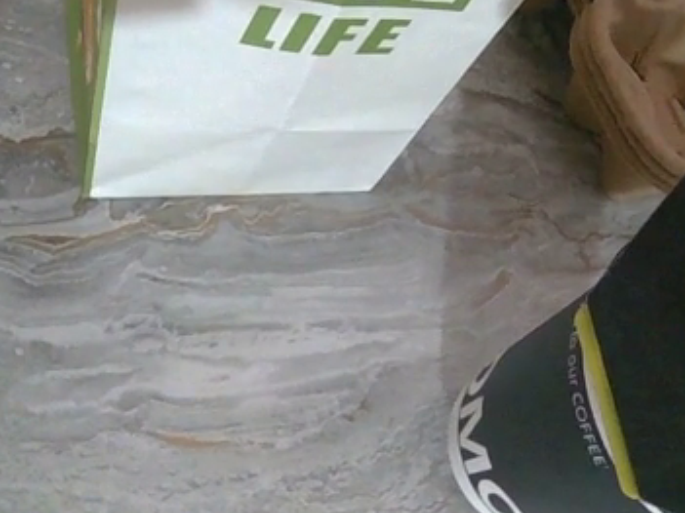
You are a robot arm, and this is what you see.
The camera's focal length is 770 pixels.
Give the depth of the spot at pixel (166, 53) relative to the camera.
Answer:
About 21.1cm from the camera.
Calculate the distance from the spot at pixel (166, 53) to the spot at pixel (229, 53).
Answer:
Roughly 1.6cm in a straight line.
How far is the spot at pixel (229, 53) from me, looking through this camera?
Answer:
It's roughly 21.3cm from the lens.
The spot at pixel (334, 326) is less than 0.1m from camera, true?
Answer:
No
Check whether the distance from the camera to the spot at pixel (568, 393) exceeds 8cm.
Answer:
Yes
